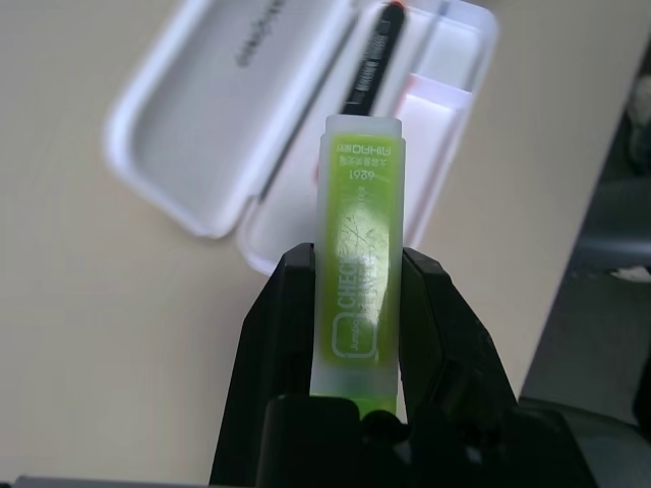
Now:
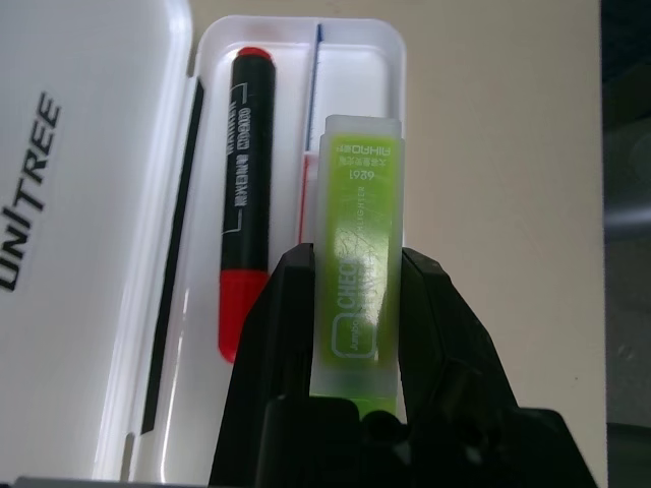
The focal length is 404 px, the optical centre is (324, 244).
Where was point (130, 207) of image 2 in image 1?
[294, 69]
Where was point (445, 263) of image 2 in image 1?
[476, 174]
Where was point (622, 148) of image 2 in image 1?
[644, 195]
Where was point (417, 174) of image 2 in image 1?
[477, 117]
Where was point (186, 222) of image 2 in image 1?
[319, 96]
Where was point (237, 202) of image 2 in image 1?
[358, 90]
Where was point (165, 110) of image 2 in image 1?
[331, 23]
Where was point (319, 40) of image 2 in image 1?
[442, 13]
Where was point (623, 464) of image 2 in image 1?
hidden
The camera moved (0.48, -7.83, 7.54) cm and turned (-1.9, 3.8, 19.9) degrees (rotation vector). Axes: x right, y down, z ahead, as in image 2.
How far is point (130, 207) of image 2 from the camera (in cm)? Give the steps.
Match in image 1: (294, 69)
Lens distortion: small
Corrected for the turn = (294, 69) rotated by (1.9, -3.8, -19.9) degrees = (205, 77)
Disparity in y = 77 - 207 = -130 px
Pixels from centre = 77 - 244 = -167 px
Depth = (focal length * move down - pixels from centre * move ahead) / disparity = (404 * (-7.83) - (-167) * 7.54) / (-130) = (-3163.32 - (-1259.18)) / (-130) = -1904.14 / (-130) = 14.6 cm
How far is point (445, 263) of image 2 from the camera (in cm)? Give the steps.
Match in image 1: (476, 174)
Lens distortion: small
Corrected for the turn = (476, 174) rotated by (1.9, -3.8, -19.9) degrees = (413, 119)
Disparity in y = 119 - 263 = -144 px
Pixels from centre = 119 - 244 = -125 px
Depth = (focal length * move down - pixels from centre * move ahead) / disparity = (404 * (-7.83) - (-125) * 7.54) / (-144) = (-3163.32 - (-942.5)) / (-144) = -2220.82 / (-144) = 15.4 cm
